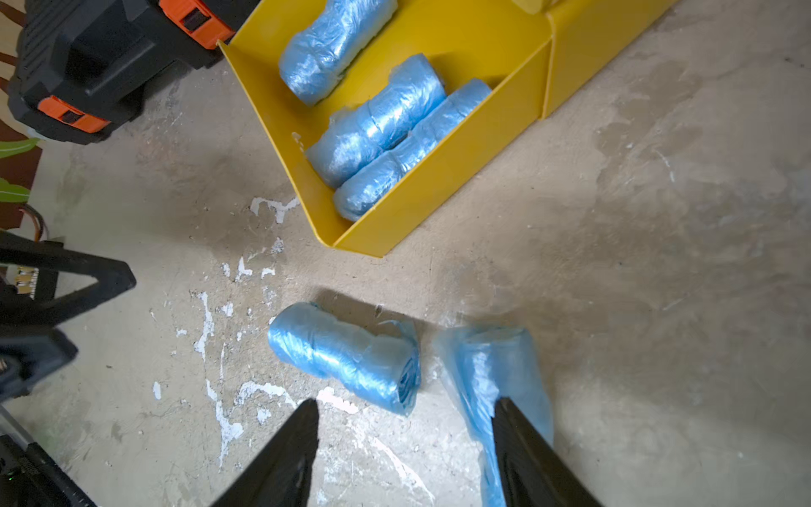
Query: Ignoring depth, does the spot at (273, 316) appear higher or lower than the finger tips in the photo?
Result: Higher
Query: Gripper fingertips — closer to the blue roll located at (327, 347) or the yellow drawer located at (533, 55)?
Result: The blue roll
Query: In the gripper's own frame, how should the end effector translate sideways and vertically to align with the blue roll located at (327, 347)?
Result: Left by 1.9 inches and down by 1.6 inches
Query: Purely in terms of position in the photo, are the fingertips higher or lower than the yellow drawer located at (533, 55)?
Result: Lower
